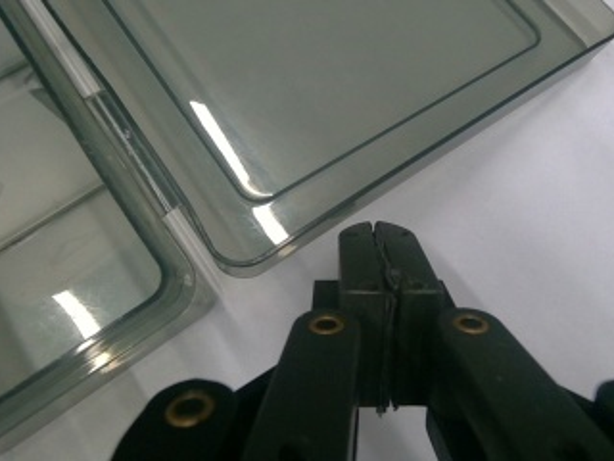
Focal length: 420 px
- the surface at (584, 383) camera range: 10.4 cm.
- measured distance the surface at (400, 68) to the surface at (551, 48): 5.1 cm.
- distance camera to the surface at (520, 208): 11.7 cm.
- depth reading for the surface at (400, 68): 13.1 cm.
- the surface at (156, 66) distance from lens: 13.0 cm.
